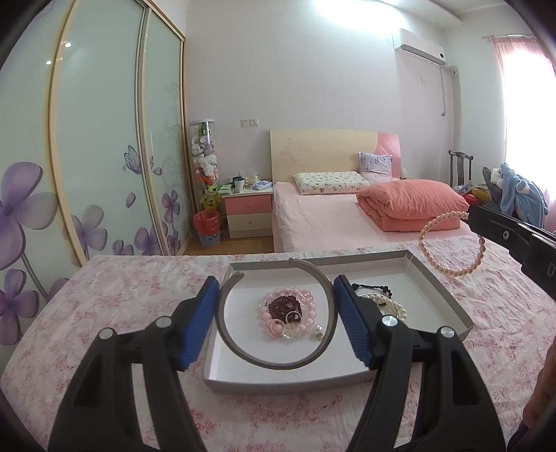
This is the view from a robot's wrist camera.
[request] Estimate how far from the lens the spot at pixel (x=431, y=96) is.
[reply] Approximately 1.86m
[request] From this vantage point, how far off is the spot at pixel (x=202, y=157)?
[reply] Approximately 1.89m
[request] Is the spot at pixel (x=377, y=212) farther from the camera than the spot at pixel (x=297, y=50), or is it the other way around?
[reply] The spot at pixel (x=297, y=50)
